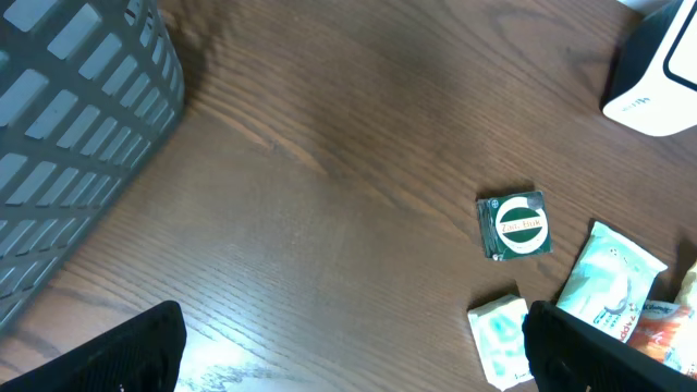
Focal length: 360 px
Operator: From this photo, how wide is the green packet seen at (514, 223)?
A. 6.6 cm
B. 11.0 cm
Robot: A
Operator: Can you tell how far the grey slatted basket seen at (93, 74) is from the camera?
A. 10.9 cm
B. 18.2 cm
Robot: B
